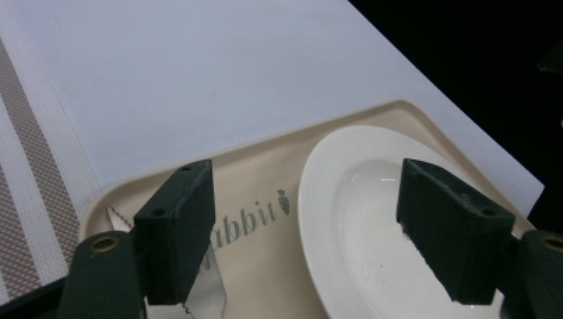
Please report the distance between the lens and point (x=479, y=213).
~7.0 centimetres
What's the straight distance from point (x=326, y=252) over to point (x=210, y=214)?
~9.6 centimetres
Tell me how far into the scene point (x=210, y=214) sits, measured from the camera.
~9.9 centimetres
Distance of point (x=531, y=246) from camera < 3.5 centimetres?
no
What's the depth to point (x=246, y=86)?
~28.9 centimetres
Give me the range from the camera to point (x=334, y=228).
~20.2 centimetres
